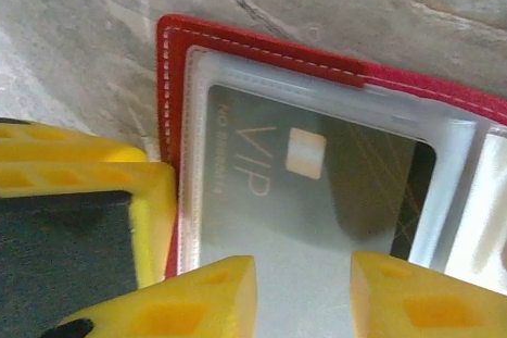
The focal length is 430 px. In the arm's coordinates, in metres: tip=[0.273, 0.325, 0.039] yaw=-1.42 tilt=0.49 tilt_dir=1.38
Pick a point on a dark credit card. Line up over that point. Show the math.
Dark credit card: pixel (341, 200)
Where the gripper would land: (337, 229)
Gap right in the picture: about 0.001 m
Gap up in the picture: about 0.008 m
Picture right, in the arm's axes = (cos(yaw), sin(yaw)) = (cos(-1.42), sin(-1.42)) = (0.150, -0.989)
Picture up, in the arm's axes = (-sin(yaw), cos(yaw)) = (0.989, 0.150)
Move = gap right * picture right + gap up * picture up = 0.001 * (0.150, -0.989) + 0.008 * (0.989, 0.150) = (0.008, 0.000) m
New position = tip + move = (0.273, 0.325) + (0.008, 0.000) = (0.281, 0.325) m
Length of the move = sqrt(0.008^2 + 0.000^2) = 0.008 m
Lined up before moving (within 0.02 m)? 0.008 < 0.02, so yes
